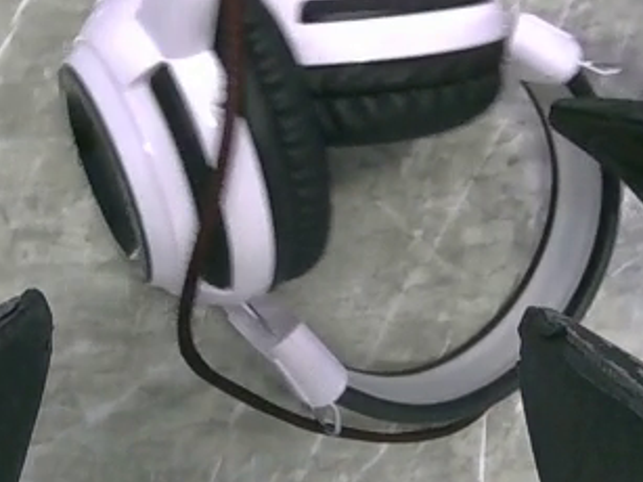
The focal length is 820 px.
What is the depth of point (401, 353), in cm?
33.7
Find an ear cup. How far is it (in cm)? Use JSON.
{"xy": [417, 97], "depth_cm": 22.6}
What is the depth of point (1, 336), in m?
0.126
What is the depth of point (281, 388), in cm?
31.7
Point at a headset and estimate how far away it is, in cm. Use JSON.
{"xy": [375, 45], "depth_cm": 22.0}
